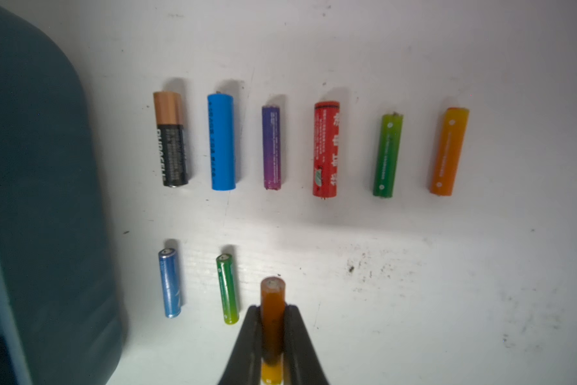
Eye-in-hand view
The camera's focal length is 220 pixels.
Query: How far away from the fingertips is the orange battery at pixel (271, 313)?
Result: It measures 1.4 cm.
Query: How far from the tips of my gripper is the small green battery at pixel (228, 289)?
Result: Around 5.1 cm to the small green battery at pixel (228, 289).
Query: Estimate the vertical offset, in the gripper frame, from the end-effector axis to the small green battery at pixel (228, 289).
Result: The TCP, moving up or down in gripper coordinates to center on the small green battery at pixel (228, 289), needs to go 2.5 cm down.
